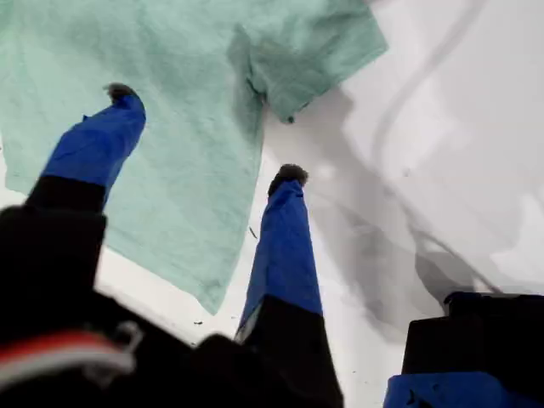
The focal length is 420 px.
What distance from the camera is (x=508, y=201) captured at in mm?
245

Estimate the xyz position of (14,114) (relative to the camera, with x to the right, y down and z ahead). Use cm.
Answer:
(-24.2, -8.6, 39.9)

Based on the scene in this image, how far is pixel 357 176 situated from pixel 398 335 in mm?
123

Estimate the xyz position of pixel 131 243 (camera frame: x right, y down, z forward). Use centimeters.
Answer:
(-12.9, 3.7, 39.0)

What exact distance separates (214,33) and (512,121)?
7.51 inches

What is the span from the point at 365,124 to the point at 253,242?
5.03 inches

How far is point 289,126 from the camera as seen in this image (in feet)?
0.94

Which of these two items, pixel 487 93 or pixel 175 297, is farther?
pixel 175 297

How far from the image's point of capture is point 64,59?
350mm

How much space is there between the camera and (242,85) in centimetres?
29.0

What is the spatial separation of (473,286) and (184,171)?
225 millimetres

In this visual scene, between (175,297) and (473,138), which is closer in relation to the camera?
(473,138)

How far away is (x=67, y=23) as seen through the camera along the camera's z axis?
334 millimetres

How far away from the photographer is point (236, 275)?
348 millimetres

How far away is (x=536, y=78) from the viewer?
22.0 centimetres

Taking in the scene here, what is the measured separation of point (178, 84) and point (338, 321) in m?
0.22

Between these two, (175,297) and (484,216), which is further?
(175,297)

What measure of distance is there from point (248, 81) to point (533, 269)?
0.707 ft

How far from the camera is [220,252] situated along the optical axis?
347 millimetres

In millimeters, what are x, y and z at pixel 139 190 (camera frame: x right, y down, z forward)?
(-113, -12, 363)

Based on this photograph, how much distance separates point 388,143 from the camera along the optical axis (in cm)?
26.3
